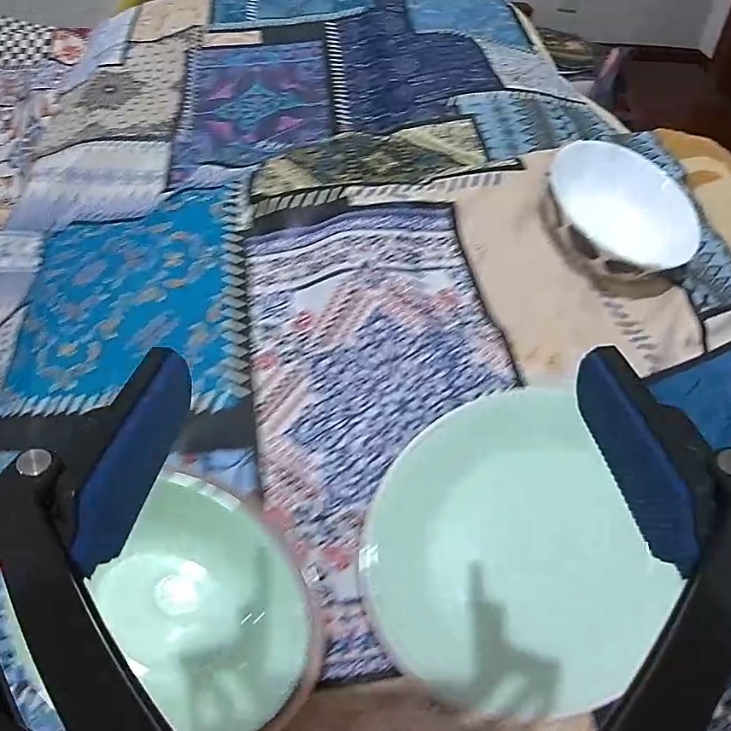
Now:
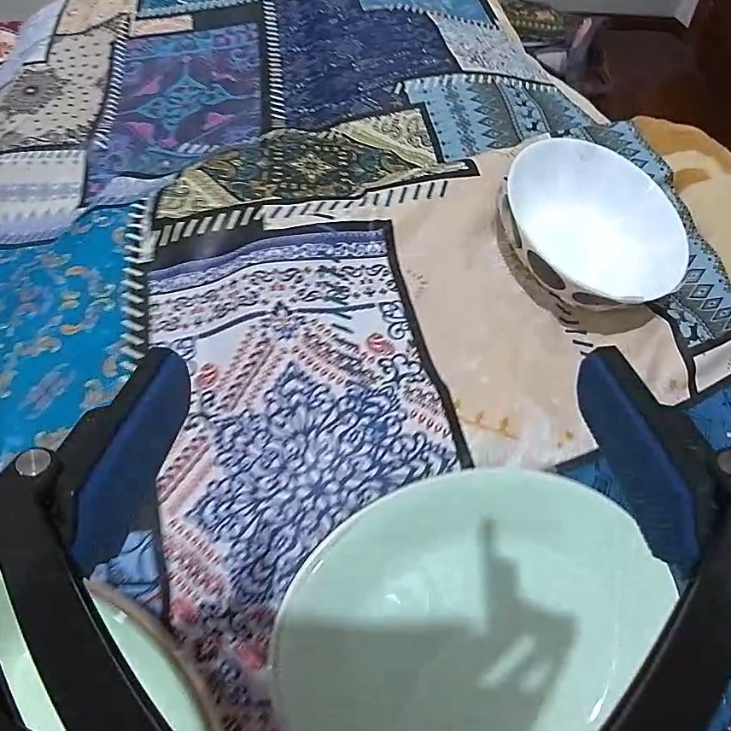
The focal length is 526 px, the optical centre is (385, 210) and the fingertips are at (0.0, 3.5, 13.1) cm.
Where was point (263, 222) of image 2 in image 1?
[348, 199]
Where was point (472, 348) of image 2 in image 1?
[524, 302]
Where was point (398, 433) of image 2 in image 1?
[467, 363]
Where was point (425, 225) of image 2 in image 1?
[483, 206]
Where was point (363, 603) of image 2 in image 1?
[440, 502]
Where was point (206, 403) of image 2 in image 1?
[301, 342]
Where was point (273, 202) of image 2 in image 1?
[356, 185]
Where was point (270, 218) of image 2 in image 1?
[354, 196]
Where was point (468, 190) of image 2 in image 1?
[517, 180]
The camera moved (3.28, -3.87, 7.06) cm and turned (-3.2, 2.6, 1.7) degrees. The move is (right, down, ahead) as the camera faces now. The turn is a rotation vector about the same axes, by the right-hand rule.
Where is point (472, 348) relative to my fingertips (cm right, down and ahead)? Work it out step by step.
Same point in image 1: (524, 302)
Lens distortion: small
Corrected for the turn = (524, 302) rotated by (3.2, -2.6, -1.7) degrees = (500, 267)
Shift in y = 267 - 348 = -81 px
Pixels from centre = 267 - 210 = 57 px
Depth = (focal length × move down - pixels from centre × move ahead) / shift = (526 × (-3.87) - 57 × 7.06) / (-81) = (-2035.62 - 402.42) / (-81) = -2438.04 / (-81) = 30.1 cm
Right of the camera ≈ 5.1 cm
Down from the camera ≈ 8.2 cm
From the fingertips = (right, down, depth) - fingertips = (5.1, 8.2, 30.1) - (0.0, 3.5, 13.1) = (5.1, 4.7, 17.0) cm
Is that point where the fingertips would close? no
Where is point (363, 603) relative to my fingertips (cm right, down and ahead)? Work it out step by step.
Same point in image 1: (440, 502)
Lens distortion: too large to triangulate
Depth ≈ 19.1 cm
Right of the camera ≈ -1.0 cm
Down from the camera ≈ 18.0 cm
From the fingertips = (right, down, depth) - fingertips = (-1.0, 18.0, 19.1) - (0.0, 3.5, 13.1) = (-1.0, 14.5, 6.0) cm
Is that point where the fingertips would close? no
